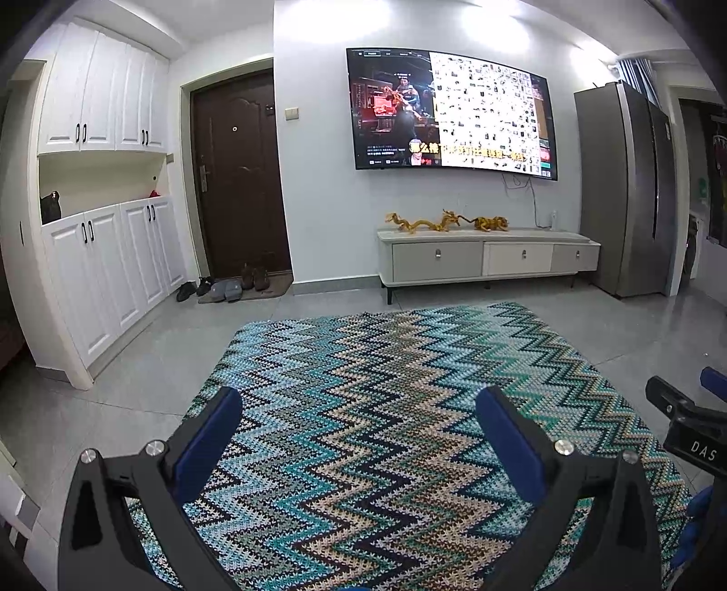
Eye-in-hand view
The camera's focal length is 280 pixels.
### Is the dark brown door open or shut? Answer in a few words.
It is shut.

### How far is the point at x=159, y=180 located from the spot at x=236, y=172 (m)? Digits only.
0.73

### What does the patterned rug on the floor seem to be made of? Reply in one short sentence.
It seems to be made of woven or knitted fabric.

### Tell me: the point at x=159, y=180 or the point at x=437, y=347, which is nearer the camera?
point at x=437, y=347

### Check which of the point at x=224, y=119 and the point at x=356, y=324 is farther from the camera.
point at x=224, y=119

### Looking at this photo, what's the depth of the spot at x=236, y=172 (m)? Digits only.
2.04

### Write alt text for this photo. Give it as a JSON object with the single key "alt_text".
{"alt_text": "A living room with a zigzag-patterned rug, a wall-mounted TV above a low cabinet, a brown door and white cupboards, seen between dark gripper jaws."}

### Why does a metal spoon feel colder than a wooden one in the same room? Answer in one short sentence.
Metal conducts heat away from your hand faster than wood does.

